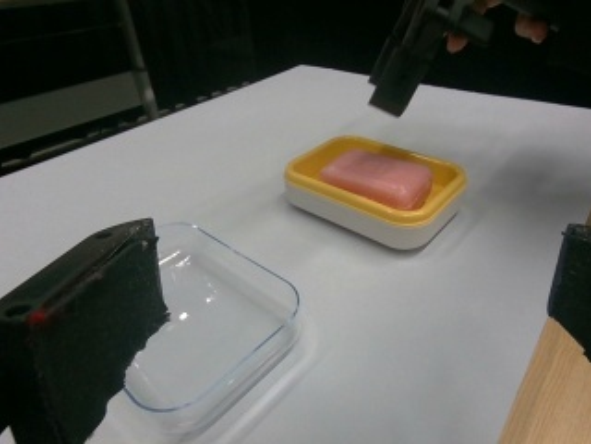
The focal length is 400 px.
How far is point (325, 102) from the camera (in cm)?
56.9
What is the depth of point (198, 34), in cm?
211.9
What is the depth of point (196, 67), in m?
2.191
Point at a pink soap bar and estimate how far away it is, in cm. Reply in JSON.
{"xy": [392, 180], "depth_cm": 29.2}
